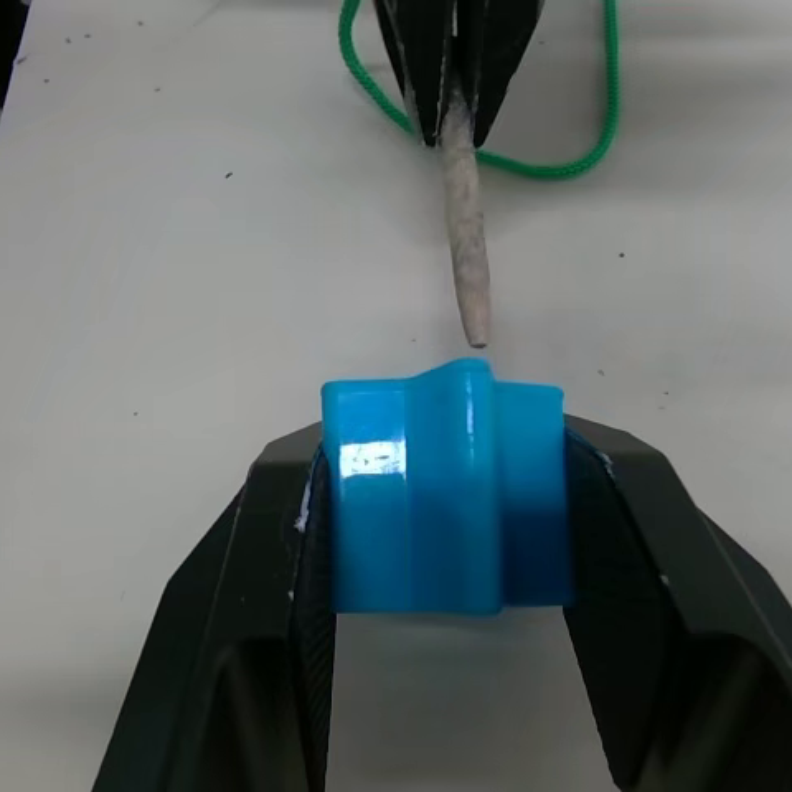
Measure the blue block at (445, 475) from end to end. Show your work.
Actual span ≈ 2.9 cm
Endpoints: (440, 368), (452, 612)
Span in the image = √((452 - 440)² + (612 - 368)²) = 244 px
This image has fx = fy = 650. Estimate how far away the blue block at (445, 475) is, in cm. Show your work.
Depth = focal length × actual span / span in the image = 650 × 2.9 / 244 = 7.7 cm
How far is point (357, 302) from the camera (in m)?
0.11
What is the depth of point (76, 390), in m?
0.11
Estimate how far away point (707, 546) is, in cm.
6.3
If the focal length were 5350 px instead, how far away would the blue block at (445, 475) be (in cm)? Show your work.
Depth = focal length × actual span / span in the image = 5350 × 2.9 / 244 = 63.6 cm
